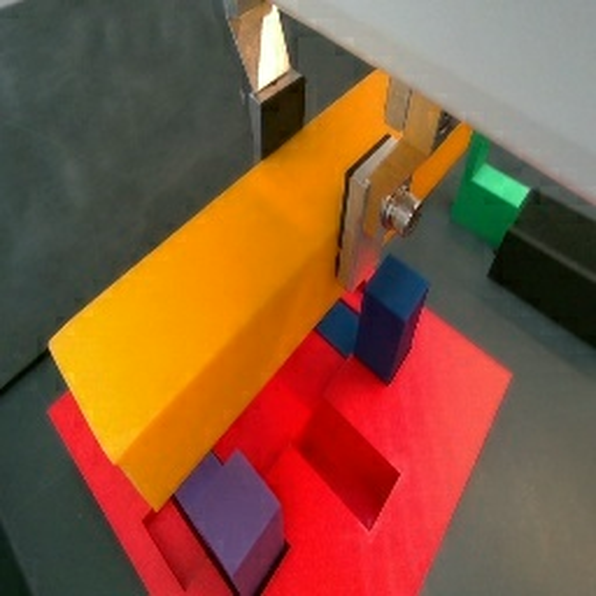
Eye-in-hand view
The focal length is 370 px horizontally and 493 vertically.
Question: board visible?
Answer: Yes

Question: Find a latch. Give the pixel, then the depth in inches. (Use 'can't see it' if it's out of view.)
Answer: can't see it

